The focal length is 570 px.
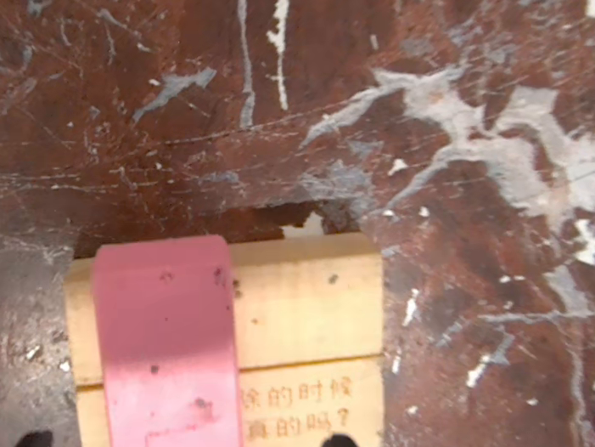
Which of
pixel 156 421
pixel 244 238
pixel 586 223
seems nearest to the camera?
pixel 156 421

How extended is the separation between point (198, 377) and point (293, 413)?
3.5 cm

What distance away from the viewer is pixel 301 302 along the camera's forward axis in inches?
5.53

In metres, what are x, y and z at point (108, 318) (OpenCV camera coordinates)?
(-0.039, 0.018, 0.115)

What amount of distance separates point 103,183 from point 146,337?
0.039 m

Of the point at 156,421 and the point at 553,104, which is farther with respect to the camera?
the point at 553,104

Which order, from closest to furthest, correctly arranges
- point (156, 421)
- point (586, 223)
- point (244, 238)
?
1. point (156, 421)
2. point (244, 238)
3. point (586, 223)

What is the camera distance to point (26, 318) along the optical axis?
0.141 metres

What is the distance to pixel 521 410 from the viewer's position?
183 millimetres

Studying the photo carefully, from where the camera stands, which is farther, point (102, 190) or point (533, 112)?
point (533, 112)

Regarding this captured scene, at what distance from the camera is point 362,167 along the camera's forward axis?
150 mm

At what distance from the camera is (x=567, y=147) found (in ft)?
0.530

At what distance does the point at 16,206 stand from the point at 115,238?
25 mm

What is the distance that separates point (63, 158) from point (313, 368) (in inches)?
3.04

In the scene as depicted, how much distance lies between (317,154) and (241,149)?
0.019m

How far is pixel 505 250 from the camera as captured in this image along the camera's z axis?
0.167 m

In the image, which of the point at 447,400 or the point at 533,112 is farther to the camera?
the point at 447,400

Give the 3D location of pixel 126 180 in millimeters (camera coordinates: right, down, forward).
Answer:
(-43, -10, 136)

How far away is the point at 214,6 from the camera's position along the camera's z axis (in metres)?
0.129

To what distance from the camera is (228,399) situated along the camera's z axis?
0.127 metres

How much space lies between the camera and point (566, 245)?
17.0cm

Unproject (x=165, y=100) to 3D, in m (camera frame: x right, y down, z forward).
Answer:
(-0.032, -0.028, 0.133)

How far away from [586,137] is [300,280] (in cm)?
8.4
